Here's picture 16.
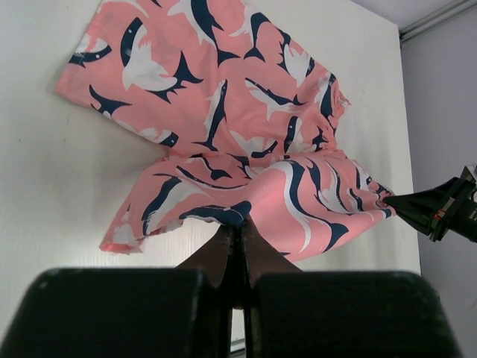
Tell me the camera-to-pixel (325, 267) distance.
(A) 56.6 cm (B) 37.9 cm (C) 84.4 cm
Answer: A
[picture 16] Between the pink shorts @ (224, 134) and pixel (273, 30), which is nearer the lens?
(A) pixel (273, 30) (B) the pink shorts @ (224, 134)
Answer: B
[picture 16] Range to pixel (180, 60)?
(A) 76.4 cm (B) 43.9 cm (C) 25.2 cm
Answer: B
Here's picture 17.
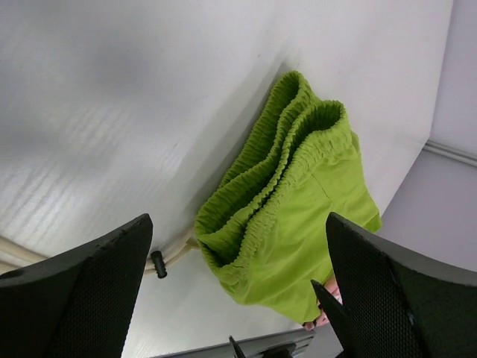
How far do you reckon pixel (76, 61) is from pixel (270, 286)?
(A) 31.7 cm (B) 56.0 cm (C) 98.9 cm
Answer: A
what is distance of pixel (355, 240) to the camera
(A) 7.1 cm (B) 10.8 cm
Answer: B
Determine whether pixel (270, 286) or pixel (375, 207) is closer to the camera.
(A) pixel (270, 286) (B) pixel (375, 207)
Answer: A
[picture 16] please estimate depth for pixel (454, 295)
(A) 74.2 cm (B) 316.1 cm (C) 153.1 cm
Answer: A
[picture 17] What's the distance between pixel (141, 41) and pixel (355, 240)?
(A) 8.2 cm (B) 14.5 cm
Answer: B
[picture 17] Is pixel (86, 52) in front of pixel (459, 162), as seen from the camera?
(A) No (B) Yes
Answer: B
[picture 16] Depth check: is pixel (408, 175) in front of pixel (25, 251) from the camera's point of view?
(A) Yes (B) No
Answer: B
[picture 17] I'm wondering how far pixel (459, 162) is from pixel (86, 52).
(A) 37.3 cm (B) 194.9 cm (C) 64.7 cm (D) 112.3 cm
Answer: D
